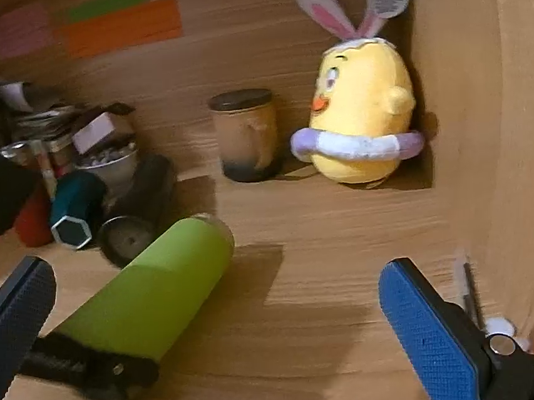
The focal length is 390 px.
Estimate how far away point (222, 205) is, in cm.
48.5
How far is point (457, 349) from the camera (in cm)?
6.3
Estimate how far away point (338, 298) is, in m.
0.280
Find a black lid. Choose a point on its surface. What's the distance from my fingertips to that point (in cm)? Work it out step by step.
Where the fingertips would meet: pixel (218, 259), depth ≈ 12.9 cm
Black lid: pixel (245, 98), depth ≈ 51.1 cm
Ahead = object depth - fingertip depth = 51.1 - 12.9 = 38.2 cm
Right of the fingertips ≈ 3.9 cm
Down from the fingertips ≈ -11.0 cm
Straight-line distance = √(ahead² + right² + down²) = √(38.2² + 3.9² + (-11.0)²) = 39.9 cm
